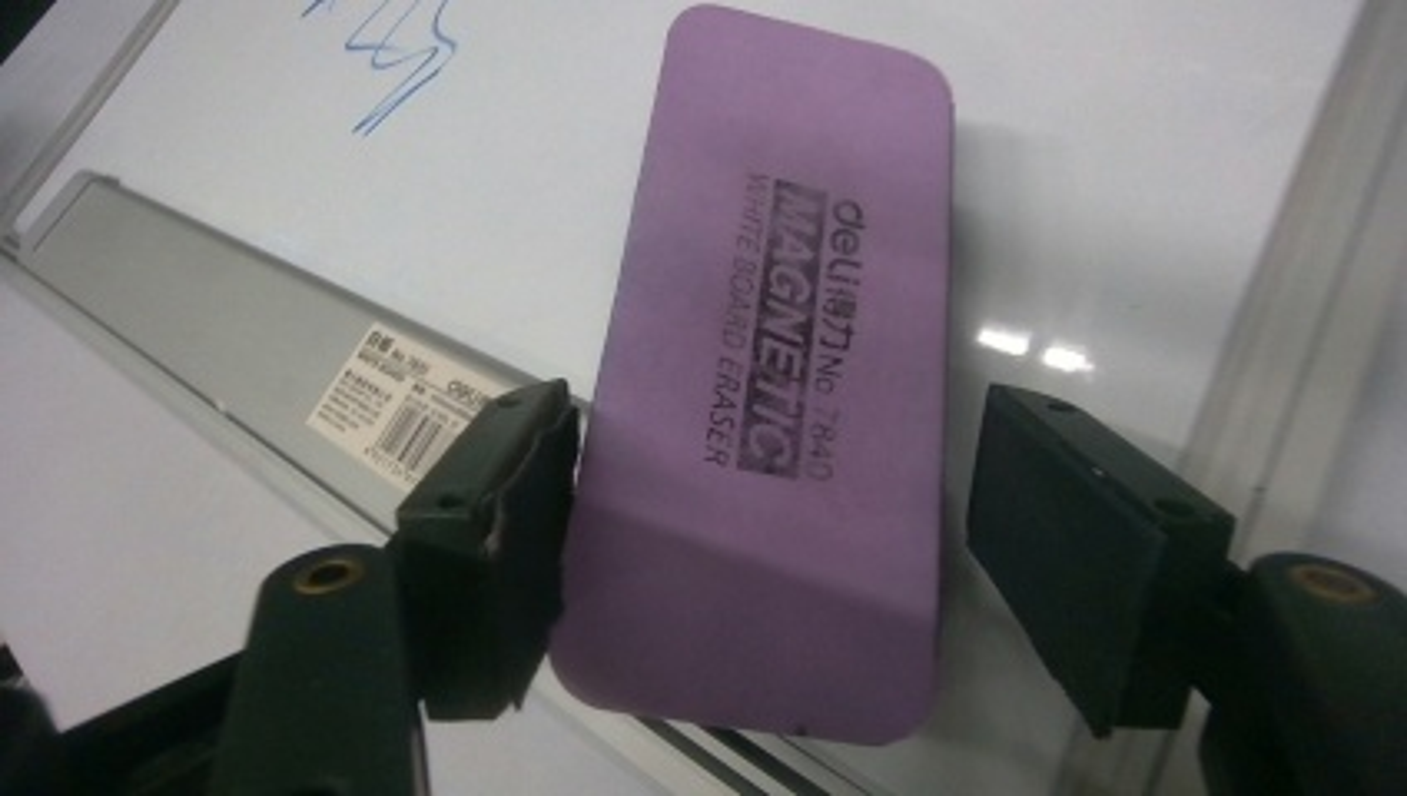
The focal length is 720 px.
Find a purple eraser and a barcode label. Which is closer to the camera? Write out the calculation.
Purple eraser: pixel (748, 621), depth ~ 8.5 cm
Barcode label: pixel (403, 399), depth ~ 17.9 cm
Comparison: 8.5 < 17.9
Answer: purple eraser
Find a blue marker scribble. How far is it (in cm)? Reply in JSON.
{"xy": [406, 48], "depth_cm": 24.1}
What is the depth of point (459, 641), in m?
0.069
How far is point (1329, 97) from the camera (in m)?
0.124
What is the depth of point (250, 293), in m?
0.219
